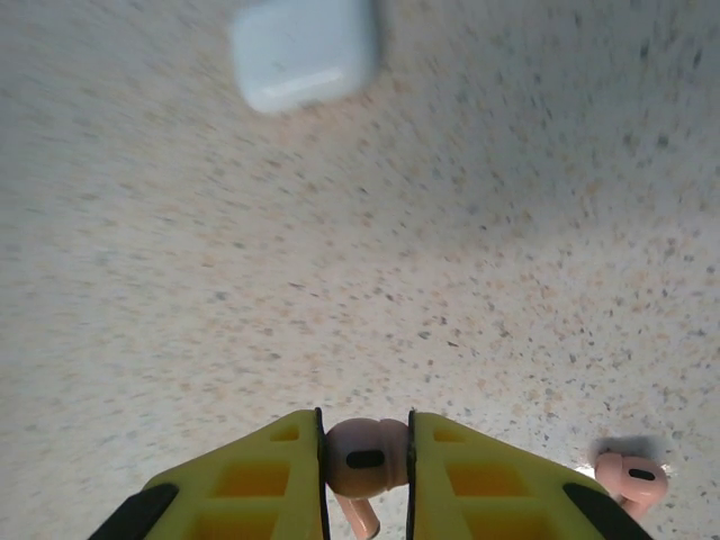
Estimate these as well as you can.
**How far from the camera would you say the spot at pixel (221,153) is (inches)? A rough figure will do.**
roughly 8 inches

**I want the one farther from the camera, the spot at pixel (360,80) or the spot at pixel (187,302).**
the spot at pixel (187,302)

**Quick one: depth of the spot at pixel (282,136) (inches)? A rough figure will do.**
roughly 8 inches

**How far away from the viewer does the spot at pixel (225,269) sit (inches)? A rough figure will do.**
roughly 8 inches

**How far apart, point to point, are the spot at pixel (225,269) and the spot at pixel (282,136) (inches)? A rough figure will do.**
roughly 3 inches

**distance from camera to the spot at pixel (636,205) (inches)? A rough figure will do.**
roughly 6 inches

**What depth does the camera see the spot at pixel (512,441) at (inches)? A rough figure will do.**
roughly 7 inches

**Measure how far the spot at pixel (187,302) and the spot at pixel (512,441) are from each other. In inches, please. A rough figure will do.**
roughly 6 inches

